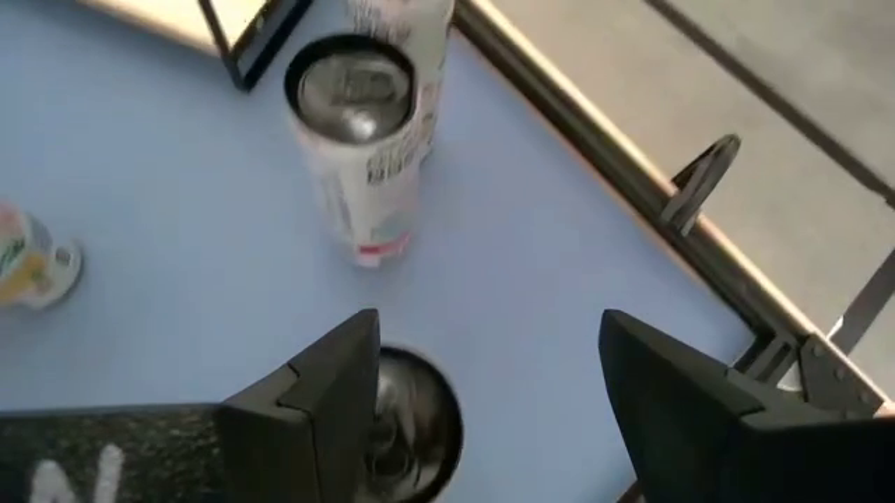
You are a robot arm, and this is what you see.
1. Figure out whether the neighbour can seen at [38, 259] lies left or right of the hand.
Left!
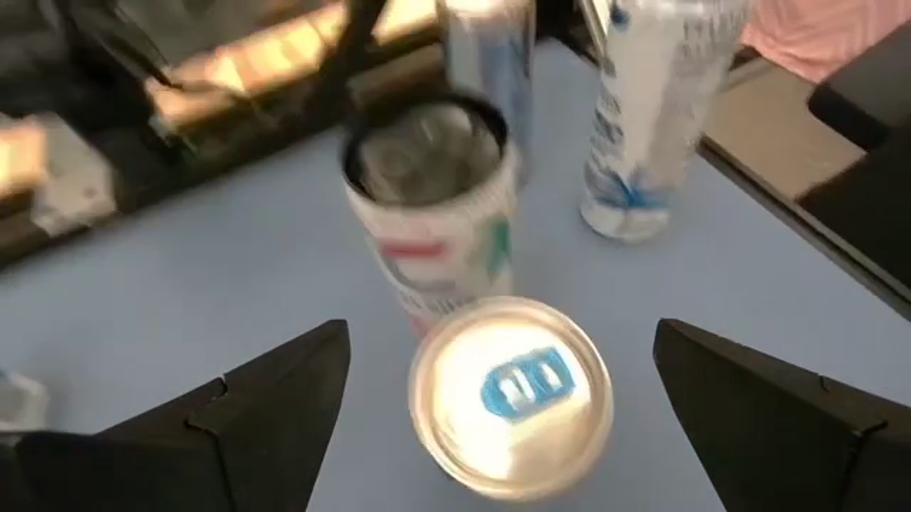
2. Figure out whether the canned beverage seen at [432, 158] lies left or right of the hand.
Left!
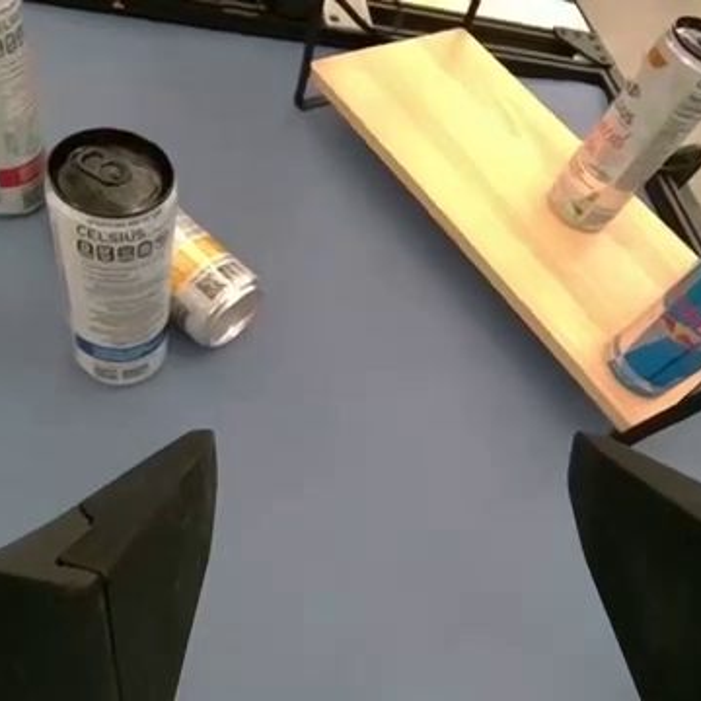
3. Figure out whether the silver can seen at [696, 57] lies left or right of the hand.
Right!
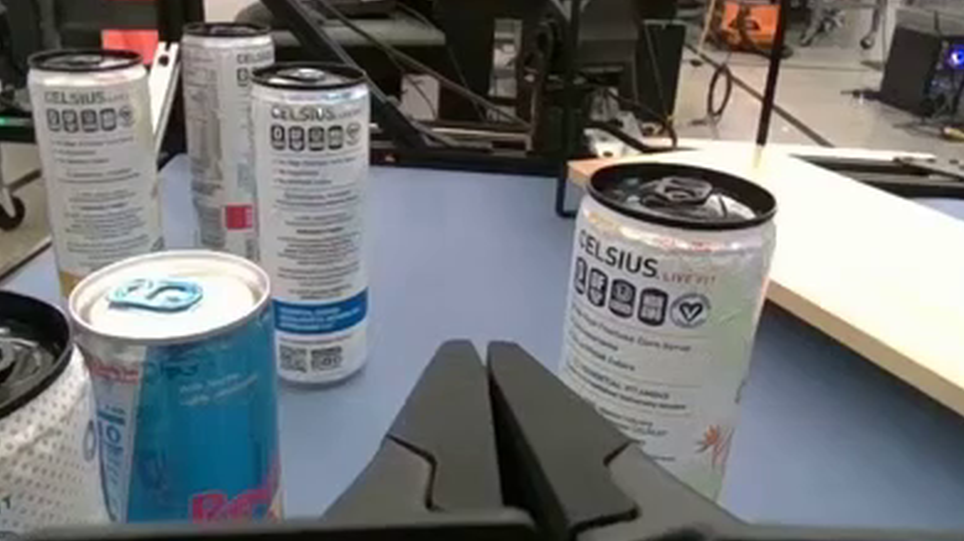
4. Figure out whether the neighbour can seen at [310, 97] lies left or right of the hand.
Left!
